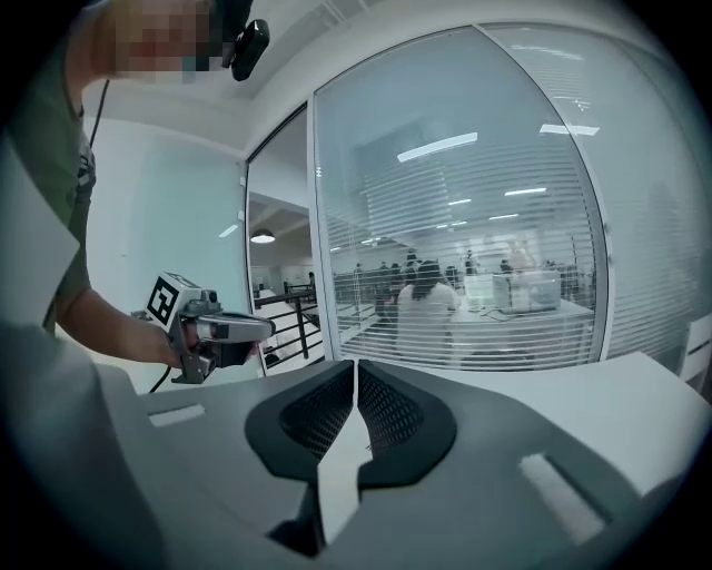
**How far does the spot at x=437, y=174 lie from the point of view of this shot? [cm] A rough figure will do. Format: JSON**
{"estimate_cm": 47}

**Based on this photo, what's the distance between the spot at x=427, y=344 and the spot at x=213, y=231? [cm] A rough figure will do. Format: JSON**
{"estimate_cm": 150}

**Depth of the spot at x=213, y=231 from the viewer? [cm] A rough figure will do. Format: JSON**
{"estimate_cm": 98}

**Next, the distance between the spot at x=437, y=174 and the spot at x=451, y=167. [cm] A rough figure will do. Format: JSON**
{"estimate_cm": 5}

**the depth at the spot at x=451, y=167? [cm] A rough figure will do. Format: JSON**
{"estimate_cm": 44}

**Of the spot at x=214, y=245 and the spot at x=427, y=344, which has the smaller depth? Format: JSON**
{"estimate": "spot at x=427, y=344"}

